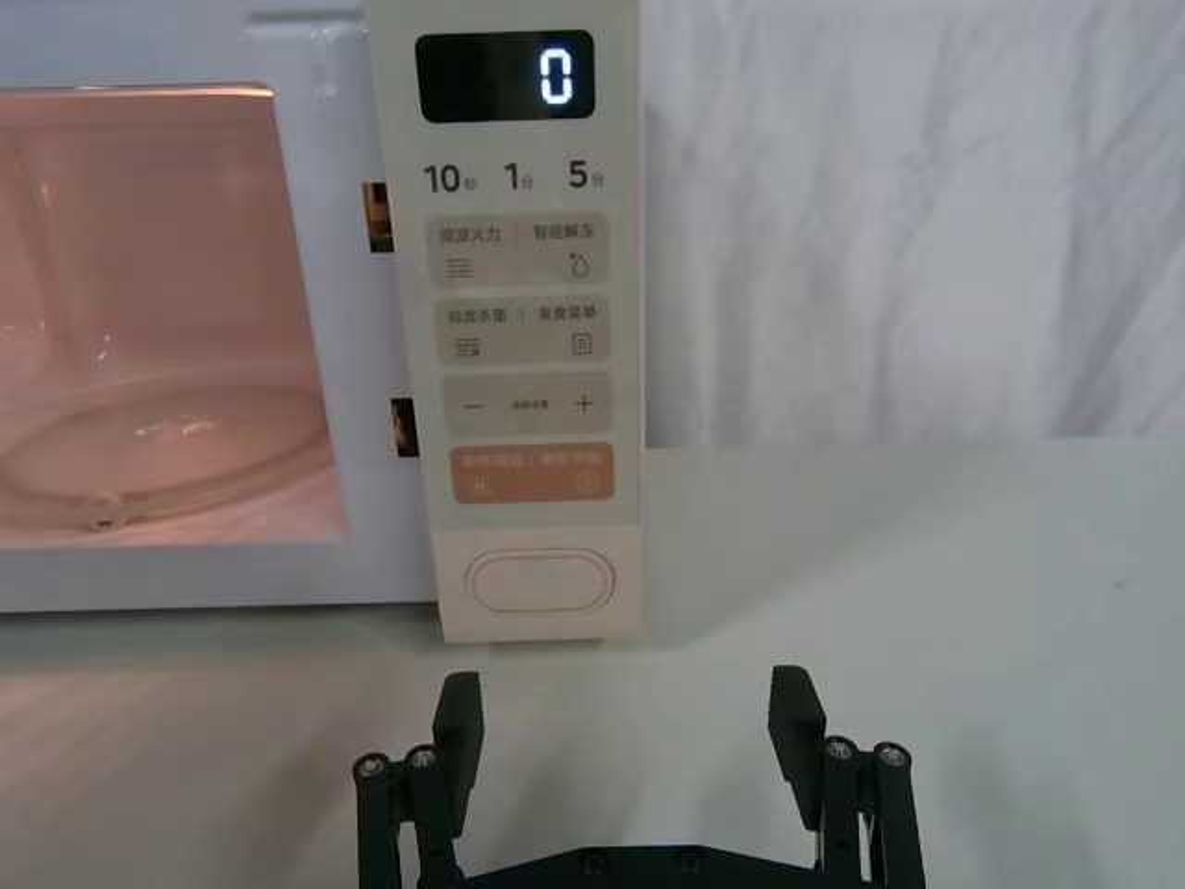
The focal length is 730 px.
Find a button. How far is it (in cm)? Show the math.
Location: (511, 582)
Endpoints: (467, 584), (613, 579)
Apparent span = sqrt((613 - 467)**2 + (584 - 579)**2) = 146 px
True span ~ 5.6 cm
Depth = focal length * true span / apparent span = 730 * 5.6 / 146 = 28.0 cm
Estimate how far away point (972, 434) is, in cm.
58.0
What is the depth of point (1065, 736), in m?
0.260
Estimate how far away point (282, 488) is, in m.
0.358
